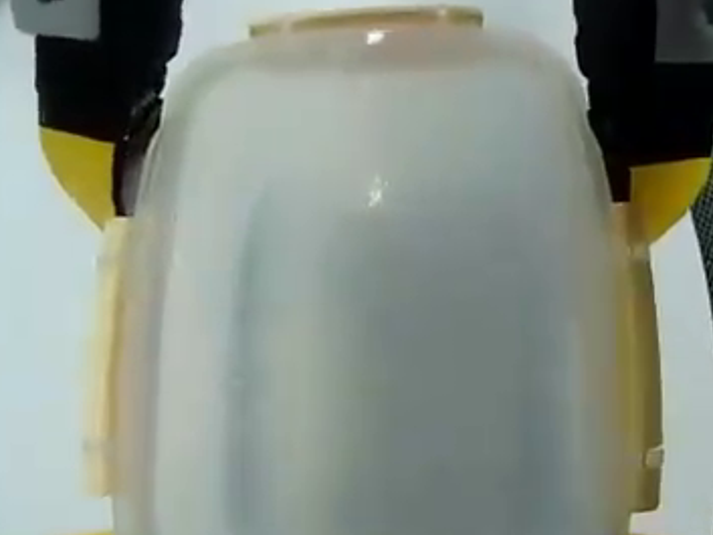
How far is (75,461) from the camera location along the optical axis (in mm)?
147

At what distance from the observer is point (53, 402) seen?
0.16m

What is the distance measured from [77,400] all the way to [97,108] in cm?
14.3

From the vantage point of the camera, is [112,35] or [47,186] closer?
[112,35]

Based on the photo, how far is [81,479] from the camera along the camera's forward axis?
0.473 feet

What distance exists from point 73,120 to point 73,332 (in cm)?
13.3

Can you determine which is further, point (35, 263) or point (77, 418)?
point (35, 263)

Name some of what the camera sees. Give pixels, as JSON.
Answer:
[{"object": "container", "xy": [374, 374]}]

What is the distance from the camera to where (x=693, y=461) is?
0.390ft

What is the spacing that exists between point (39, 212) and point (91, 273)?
6.9 centimetres

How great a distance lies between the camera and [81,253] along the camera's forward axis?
0.585 ft

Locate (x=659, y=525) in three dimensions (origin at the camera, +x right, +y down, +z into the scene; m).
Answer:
(0.119, 0.096, 0.113)

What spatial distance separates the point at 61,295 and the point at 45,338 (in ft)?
0.07

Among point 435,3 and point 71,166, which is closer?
point 71,166

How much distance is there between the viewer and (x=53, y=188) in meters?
0.20

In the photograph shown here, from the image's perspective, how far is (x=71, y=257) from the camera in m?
0.18

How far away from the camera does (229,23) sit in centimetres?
21.8

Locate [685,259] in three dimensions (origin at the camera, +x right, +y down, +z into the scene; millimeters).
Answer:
(142, -10, 146)
